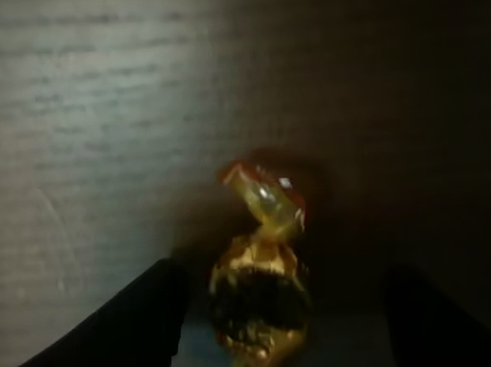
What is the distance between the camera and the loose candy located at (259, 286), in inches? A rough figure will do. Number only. 3
